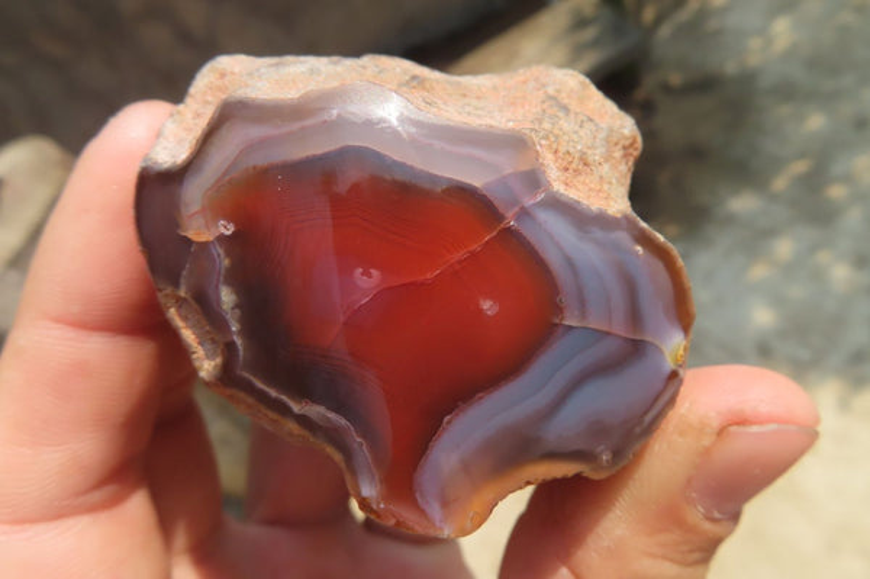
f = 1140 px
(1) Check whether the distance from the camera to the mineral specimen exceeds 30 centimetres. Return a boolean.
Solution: false
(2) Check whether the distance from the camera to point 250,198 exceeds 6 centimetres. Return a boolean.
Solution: true
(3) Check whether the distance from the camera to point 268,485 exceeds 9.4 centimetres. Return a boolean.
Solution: true
